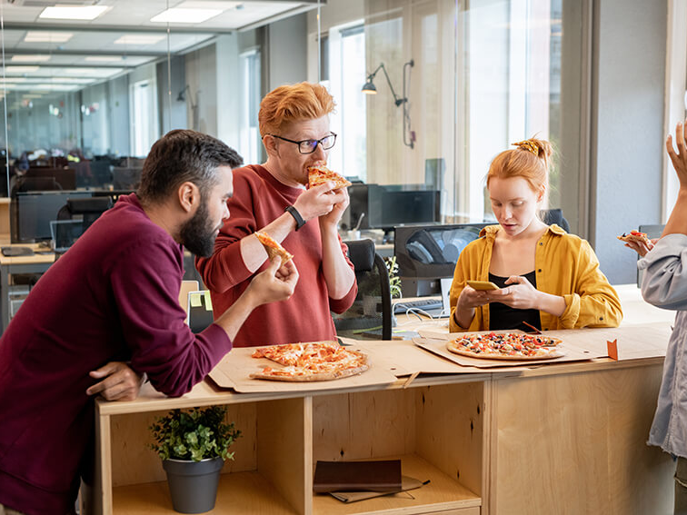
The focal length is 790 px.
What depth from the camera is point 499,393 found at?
1.90m

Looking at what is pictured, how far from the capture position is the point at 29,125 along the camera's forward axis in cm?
573

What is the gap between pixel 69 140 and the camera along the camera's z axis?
19.4 ft

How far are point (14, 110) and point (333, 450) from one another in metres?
4.50

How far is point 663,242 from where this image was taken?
1.84 metres

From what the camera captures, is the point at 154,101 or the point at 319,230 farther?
the point at 154,101

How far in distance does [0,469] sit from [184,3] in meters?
4.91

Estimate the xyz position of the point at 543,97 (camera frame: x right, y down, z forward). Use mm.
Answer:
(1555, -1241, 6131)

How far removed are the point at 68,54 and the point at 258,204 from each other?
4259mm

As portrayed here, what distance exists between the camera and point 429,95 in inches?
250

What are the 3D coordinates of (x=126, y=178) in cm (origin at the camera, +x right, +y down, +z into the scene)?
(-166, -61, 610)

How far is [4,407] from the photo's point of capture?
1.58 meters

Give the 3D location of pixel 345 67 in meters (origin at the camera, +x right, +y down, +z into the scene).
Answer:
(0.02, -1.63, 6.81)

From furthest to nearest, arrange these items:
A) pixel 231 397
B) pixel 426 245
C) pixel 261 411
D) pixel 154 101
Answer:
pixel 154 101 > pixel 426 245 > pixel 261 411 > pixel 231 397

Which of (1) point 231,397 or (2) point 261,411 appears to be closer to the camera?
(1) point 231,397

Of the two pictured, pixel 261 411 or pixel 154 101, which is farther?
pixel 154 101

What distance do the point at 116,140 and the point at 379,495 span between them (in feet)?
15.4

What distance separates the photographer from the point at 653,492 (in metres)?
2.10

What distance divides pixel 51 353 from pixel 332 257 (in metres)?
0.83

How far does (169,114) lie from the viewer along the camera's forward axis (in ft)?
19.8

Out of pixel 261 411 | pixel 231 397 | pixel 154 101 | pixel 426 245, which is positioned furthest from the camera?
pixel 154 101

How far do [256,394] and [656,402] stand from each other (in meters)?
1.10

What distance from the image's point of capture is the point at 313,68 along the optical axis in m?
6.50
